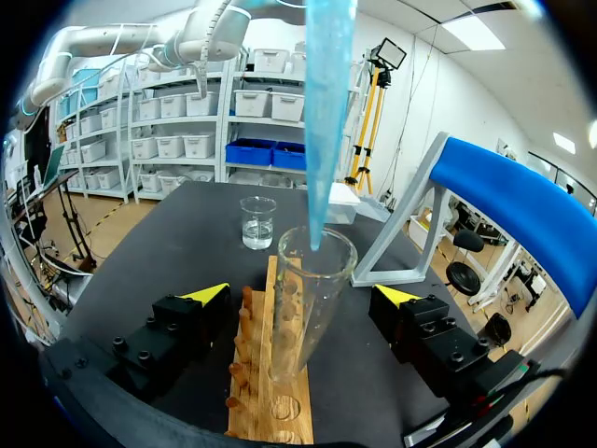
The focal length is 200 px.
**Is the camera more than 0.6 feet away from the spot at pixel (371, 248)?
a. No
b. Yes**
b. Yes

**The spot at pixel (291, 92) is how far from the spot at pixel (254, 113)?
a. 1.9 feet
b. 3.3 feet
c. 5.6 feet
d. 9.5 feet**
a. 1.9 feet

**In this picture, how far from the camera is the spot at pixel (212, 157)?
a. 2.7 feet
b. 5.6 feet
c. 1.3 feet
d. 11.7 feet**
b. 5.6 feet

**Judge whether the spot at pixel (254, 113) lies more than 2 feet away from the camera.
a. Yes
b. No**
a. Yes

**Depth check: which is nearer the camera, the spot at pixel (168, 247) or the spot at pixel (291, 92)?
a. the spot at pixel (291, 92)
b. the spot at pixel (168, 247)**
b. the spot at pixel (168, 247)

